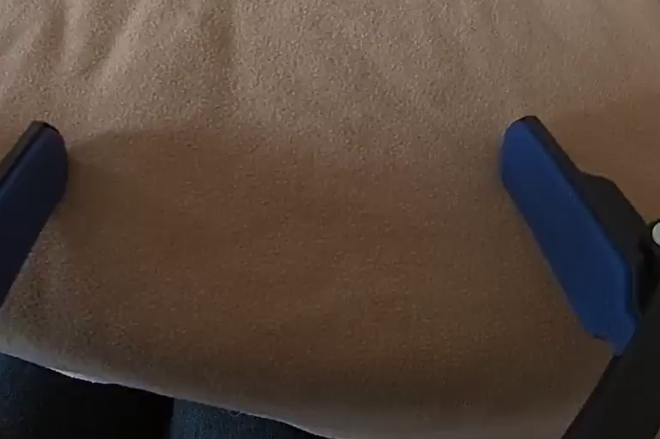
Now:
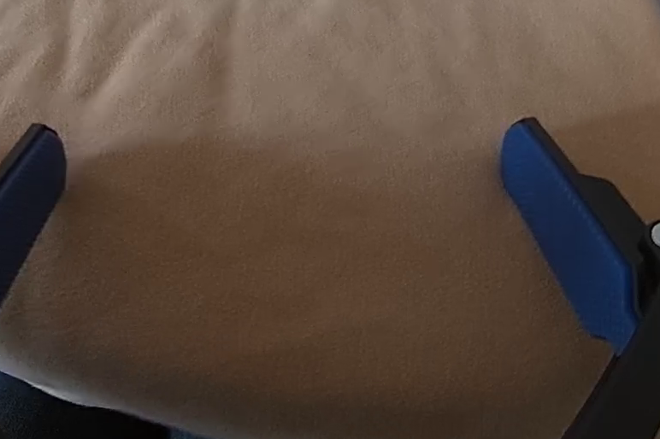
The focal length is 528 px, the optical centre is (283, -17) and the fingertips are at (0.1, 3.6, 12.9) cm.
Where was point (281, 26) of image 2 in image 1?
out of view
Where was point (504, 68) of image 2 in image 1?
[504, 35]
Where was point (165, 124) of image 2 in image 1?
[170, 100]
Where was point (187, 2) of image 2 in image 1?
out of view
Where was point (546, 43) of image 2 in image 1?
[543, 10]
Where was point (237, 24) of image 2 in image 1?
out of view
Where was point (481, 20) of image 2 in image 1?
out of view
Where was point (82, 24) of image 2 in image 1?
out of view
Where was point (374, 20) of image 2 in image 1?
out of view
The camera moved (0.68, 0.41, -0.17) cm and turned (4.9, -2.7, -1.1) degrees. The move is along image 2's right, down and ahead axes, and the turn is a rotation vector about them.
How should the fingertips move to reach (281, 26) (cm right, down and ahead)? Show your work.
In image 1: out of view, so can't triangulate
Estimated depth ≈ 15.4 cm
Right of the camera = (x − centre x) × depth / focal length = (281 − 283) × 15.4 / 528 = -0.1 cm
Down from the camera = (y − centre y) × depth / focal length = (26 − (-17)) × 15.4 / 528 = 1.3 cm
From the fingertips = (right, down, depth) − fingertips = (-0.1, 1.3, 15.4) − (0.1, 3.6, 12.9) = (-0.2, -2.3, 2.5) cm
Would the fingertips close on that exact spot? no
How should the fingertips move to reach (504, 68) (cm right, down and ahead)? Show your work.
In image 1: (504, 35)
Lens distortion: significant, but it mostly cancels in the depth
With the camera's turn undone = (504, 35) rotated by (-4.9, 2.7, 1.1) degrees = (535, 87)
Parallax in x = 535 − 504 = 31 px
Pixels from centre = 535 − 283 = 252 px
Depth = (focal length × move right − pixels from centre × move ahead) / parallax = (528 × 0.68 − 252 × (-0.17)) / 31 = (359.04 − (-42.84)) / 31 = 401.88 / 31 = 13.0 cm
Right of the camera ≈ 5.9 cm
Down from the camera ≈ 2.3 cm
From the fingertips = (right, down, depth) − fingertips = (5.9, 2.3, 13.0) − (0.1, 3.6, 12.9) = (5.8, -1.3, 0.1) cm
Would the fingertips close on that exact spot? no
